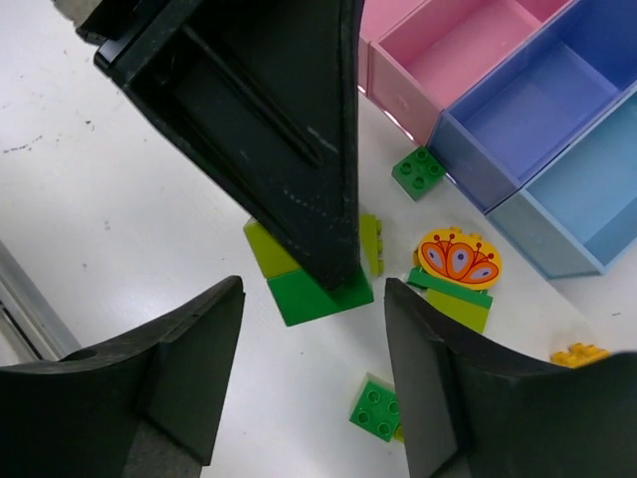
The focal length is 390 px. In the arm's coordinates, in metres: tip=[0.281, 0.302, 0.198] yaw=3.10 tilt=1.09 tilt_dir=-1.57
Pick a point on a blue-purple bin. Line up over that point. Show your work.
Blue-purple bin: at (557, 100)
Where the gripper would land: (311, 286)
Offset right in the image ≈ 0.195 m
Offset up in the image ≈ 0.178 m
Image right, in the arm's axes = (cos(yaw), sin(yaw)) = (cos(3.10), sin(3.10)) = (-0.999, 0.042)
Image up, in the arm's axes = (-sin(yaw), cos(yaw)) = (-0.042, -0.999)
Move = offset right * image right + offset up * image up = 0.195 * (-0.999, 0.042) + 0.178 * (-0.042, -0.999) = (-0.202, -0.170) m
New position = tip + move = (0.281, 0.302) + (-0.202, -0.170) = (0.079, 0.132) m
Length of the move = sqrt((-0.202)^2 + (-0.170)^2) = 0.264 m
Lined up before the move (within 0.02 m)? 0.264 >= 0.02, so no
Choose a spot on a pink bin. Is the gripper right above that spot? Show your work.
Pink bin: at (468, 55)
Where the gripper would land: (311, 286)
Offset right in the image ≈ 0.120 m
Offset up in the image ≈ 0.225 m
Image right, in the arm's axes = (cos(yaw), sin(yaw)) = (cos(3.10), sin(3.10)) = (-0.999, 0.042)
Image up, in the arm's axes = (-sin(yaw), cos(yaw)) = (-0.042, -0.999)
Move = offset right * image right + offset up * image up = 0.120 * (-0.999, 0.042) + 0.225 * (-0.042, -0.999) = (-0.129, -0.220) m
New position = tip + move = (0.281, 0.302) + (-0.129, -0.220) = (0.152, 0.082) m
Length of the move = sqrt((-0.129)^2 + (-0.220)^2) = 0.255 m
Lined up (within 0.02 m)? 0.255 >= 0.02, so no
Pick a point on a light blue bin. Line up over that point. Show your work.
Light blue bin: at (612, 190)
Where the gripper would land: (311, 286)
Offset right in the image ≈ 0.229 m
Offset up in the image ≈ 0.094 m
Image right, in the arm's axes = (cos(yaw), sin(yaw)) = (cos(3.10), sin(3.10)) = (-0.999, 0.042)
Image up, in the arm's axes = (-sin(yaw), cos(yaw)) = (-0.042, -0.999)
Move = offset right * image right + offset up * image up = 0.229 * (-0.999, 0.042) + 0.094 * (-0.042, -0.999) = (-0.233, -0.084) m
New position = tip + move = (0.281, 0.302) + (-0.233, -0.084) = (0.048, 0.218) m
Length of the move = sqrt((-0.233)^2 + (-0.084)^2) = 0.248 m
Lined up before the move (within 0.02 m)? 0.248 >= 0.02, so no
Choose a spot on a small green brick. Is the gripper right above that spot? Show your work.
Small green brick: at (418, 172)
Where the gripper would land: (311, 286)
Offset right in the image ≈ 0.067 m
Offset up in the image ≈ 0.108 m
Image right, in the arm's axes = (cos(yaw), sin(yaw)) = (cos(3.10), sin(3.10)) = (-0.999, 0.042)
Image up, in the arm's axes = (-sin(yaw), cos(yaw)) = (-0.042, -0.999)
Move = offset right * image right + offset up * image up = 0.067 * (-0.999, 0.042) + 0.108 * (-0.042, -0.999) = (-0.071, -0.105) m
New position = tip + move = (0.281, 0.302) + (-0.071, -0.105) = (0.210, 0.197) m
Length of the move = sqrt((-0.071)^2 + (-0.105)^2) = 0.127 m
Lined up (within 0.02 m)? 0.127 >= 0.02, so no
